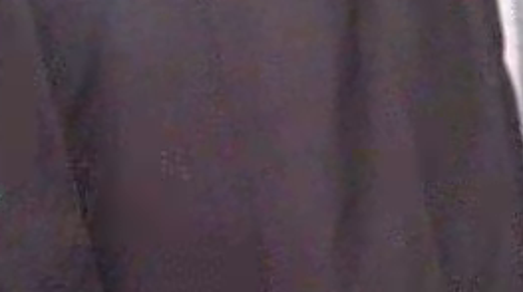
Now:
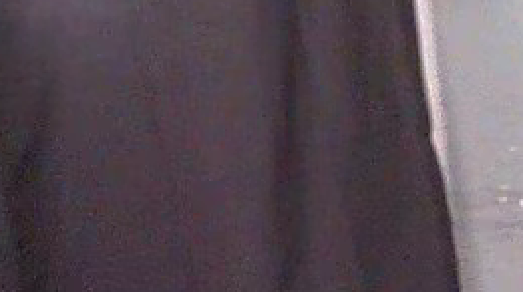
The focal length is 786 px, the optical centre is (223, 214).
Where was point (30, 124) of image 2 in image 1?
[86, 56]
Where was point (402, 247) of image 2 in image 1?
[471, 173]
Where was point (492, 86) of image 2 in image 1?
out of view
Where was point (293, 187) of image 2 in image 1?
[357, 113]
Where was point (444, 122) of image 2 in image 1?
[518, 39]
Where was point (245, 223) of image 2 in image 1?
[307, 151]
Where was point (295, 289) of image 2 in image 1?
[359, 217]
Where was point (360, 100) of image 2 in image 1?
[428, 19]
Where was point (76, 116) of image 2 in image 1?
[132, 46]
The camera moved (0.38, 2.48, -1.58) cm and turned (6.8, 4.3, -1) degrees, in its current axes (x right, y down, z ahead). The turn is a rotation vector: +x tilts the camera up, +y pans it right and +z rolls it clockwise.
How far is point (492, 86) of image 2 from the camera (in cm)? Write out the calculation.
Match in image 1: out of view, so can't triangulate
Depth ≈ 86.2 cm
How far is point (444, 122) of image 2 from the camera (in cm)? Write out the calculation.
Match in image 1: (518, 39)
Lens distortion: small
With the camera's turn undone = (518, 39) rotated by (-6.8, -4.3, 1) degrees = (450, 142)
Disparity in y = 142 − 122 = 20 px
Pixels from centre = 142 − 214 = -72 px
Depth = (focal length × move down − pixels from centre × move ahead) ÷ disparity = (786 × 2.48 − (-72) × (-1.58)) ÷ 20 = (1949.28 − 113.76) ÷ 20 = 1835.52 ÷ 20 = 91.8 cm
